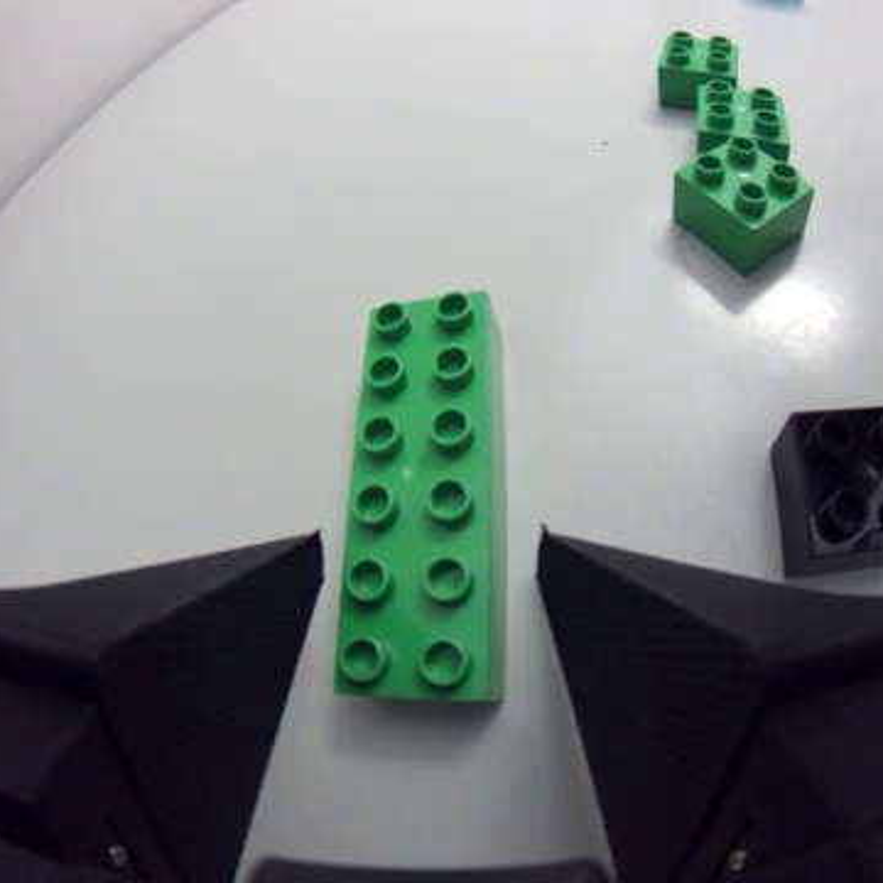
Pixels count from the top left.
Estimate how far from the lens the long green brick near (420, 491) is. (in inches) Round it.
4 in
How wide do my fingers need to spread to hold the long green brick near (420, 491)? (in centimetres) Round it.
3 cm
